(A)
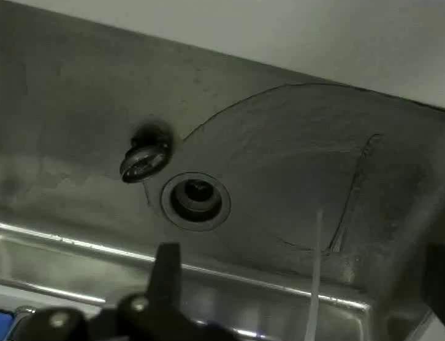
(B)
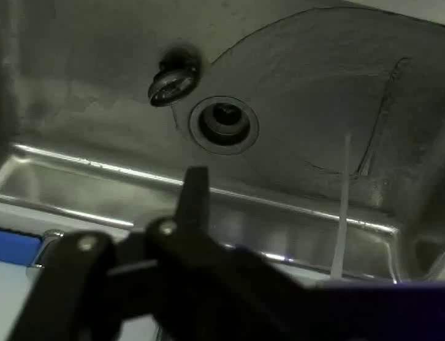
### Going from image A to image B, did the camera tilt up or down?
down

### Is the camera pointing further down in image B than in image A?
yes

